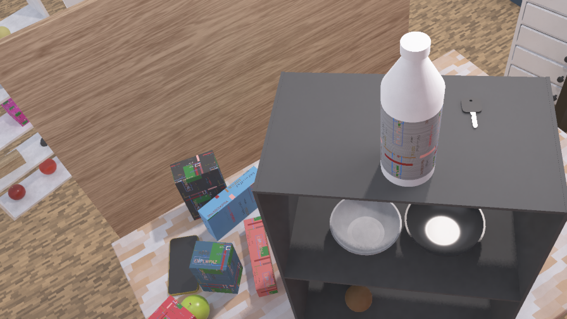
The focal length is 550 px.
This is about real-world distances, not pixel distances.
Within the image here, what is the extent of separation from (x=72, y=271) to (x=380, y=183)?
2.020 meters

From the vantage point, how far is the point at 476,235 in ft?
2.974

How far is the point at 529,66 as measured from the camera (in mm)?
2496

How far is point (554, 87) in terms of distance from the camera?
8.112 feet

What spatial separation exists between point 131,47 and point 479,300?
0.945m

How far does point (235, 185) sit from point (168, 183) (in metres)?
0.429

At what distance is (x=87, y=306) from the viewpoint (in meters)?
2.263

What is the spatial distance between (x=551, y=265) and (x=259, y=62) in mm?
877

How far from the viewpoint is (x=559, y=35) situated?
7.480ft

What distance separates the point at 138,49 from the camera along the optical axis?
127.9 centimetres

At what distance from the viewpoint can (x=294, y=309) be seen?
3.436 feet

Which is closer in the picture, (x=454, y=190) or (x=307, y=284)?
(x=454, y=190)

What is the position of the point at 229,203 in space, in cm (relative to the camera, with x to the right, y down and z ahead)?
(-12.4, 10.1, 125.3)

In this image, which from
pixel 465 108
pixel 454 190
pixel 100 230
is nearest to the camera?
pixel 454 190

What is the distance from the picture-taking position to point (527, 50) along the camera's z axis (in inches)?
96.68

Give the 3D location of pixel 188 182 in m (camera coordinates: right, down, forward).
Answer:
(-0.214, 0.052, 1.237)

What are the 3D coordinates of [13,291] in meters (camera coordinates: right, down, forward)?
(-1.164, 0.569, 2.355)

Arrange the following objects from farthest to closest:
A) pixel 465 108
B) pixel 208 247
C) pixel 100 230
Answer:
1. pixel 100 230
2. pixel 208 247
3. pixel 465 108

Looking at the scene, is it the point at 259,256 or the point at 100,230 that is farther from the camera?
the point at 100,230

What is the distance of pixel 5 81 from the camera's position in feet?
3.799

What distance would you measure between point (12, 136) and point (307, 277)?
6.263 ft

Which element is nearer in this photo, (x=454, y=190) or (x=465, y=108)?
(x=454, y=190)

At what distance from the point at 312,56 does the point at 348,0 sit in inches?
7.42
